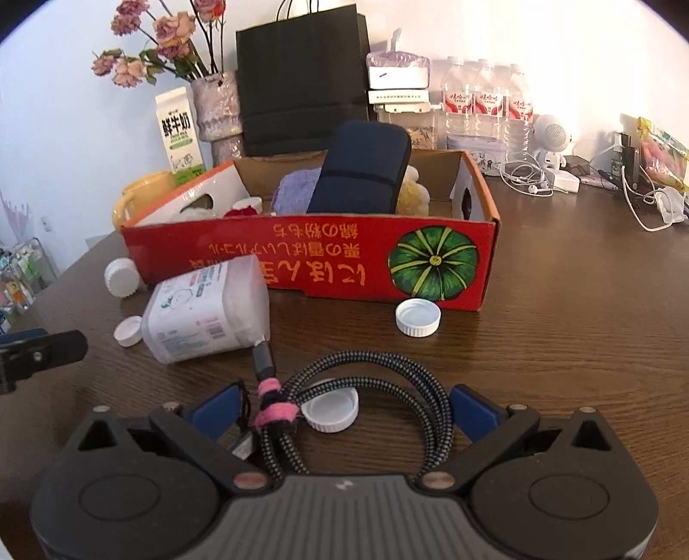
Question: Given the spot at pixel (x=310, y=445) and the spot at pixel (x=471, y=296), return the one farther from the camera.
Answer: The spot at pixel (x=471, y=296) sits farther back.

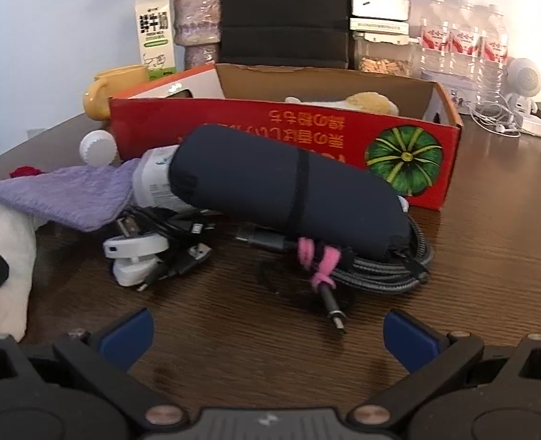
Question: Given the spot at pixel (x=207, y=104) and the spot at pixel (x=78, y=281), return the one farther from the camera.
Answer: The spot at pixel (x=207, y=104) sits farther back.

